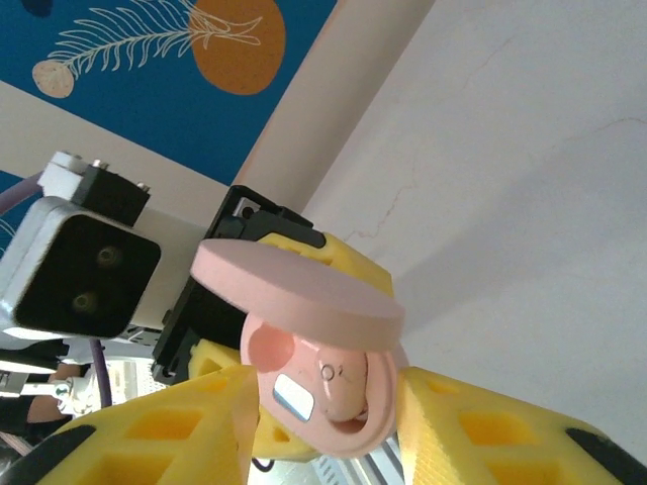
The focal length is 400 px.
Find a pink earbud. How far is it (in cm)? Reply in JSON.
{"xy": [342, 369], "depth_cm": 9.8}
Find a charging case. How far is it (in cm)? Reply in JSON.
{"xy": [304, 307], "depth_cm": 7.6}
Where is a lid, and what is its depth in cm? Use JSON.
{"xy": [277, 300], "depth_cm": 7.5}
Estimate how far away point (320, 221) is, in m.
0.712
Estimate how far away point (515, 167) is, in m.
0.465
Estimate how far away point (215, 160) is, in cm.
70.5
